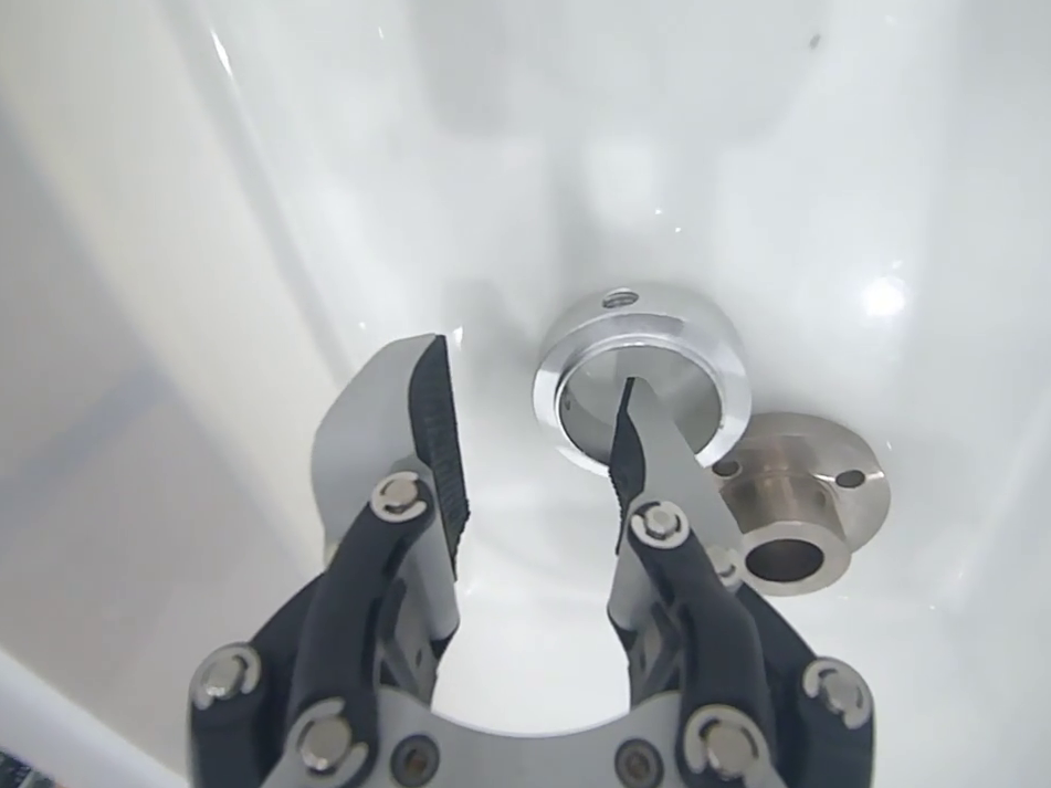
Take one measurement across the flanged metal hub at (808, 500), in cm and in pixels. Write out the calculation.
Physical size ≈ 4.3 cm
Edges: (776, 412), (837, 579)
Size in the image = sqrt((837 - 776)^2 + (579 - 412)^2) = 178 px
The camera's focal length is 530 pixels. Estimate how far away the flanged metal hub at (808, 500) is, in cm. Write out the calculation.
Depth = focal length * physical size / size in the image = 530 * 4.3 / 178 = 12.8 cm
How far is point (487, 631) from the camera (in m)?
0.221
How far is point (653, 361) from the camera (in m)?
0.124
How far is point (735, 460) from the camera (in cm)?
13.2
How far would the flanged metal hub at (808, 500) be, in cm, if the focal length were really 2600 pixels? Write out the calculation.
Depth = focal length * physical size / size in the image = 2600 * 4.3 / 178 = 62.8 cm
